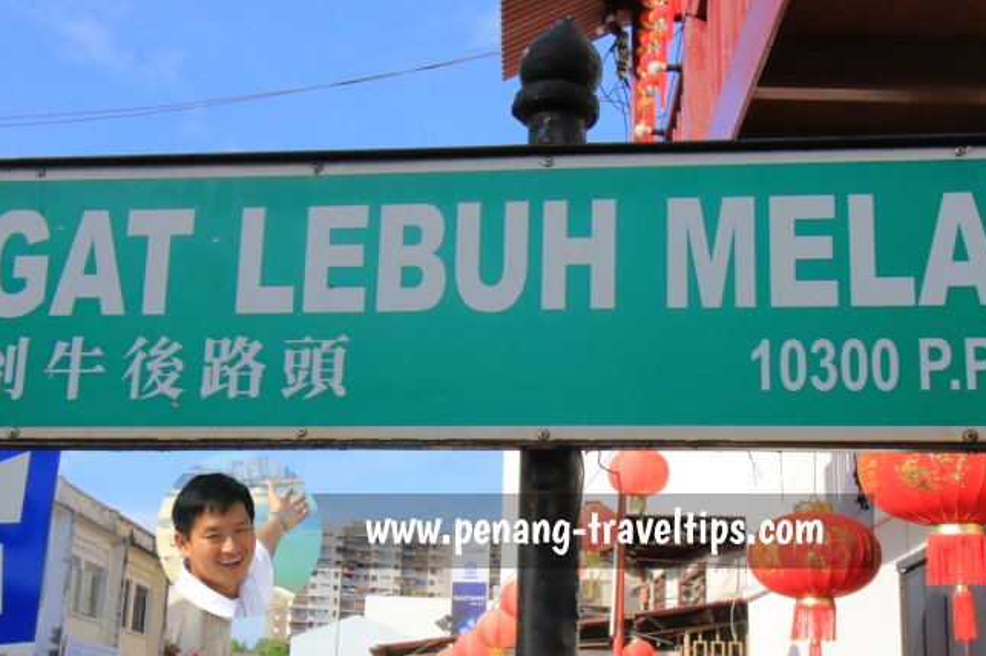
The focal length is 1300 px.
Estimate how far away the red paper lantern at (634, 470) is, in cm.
763.3
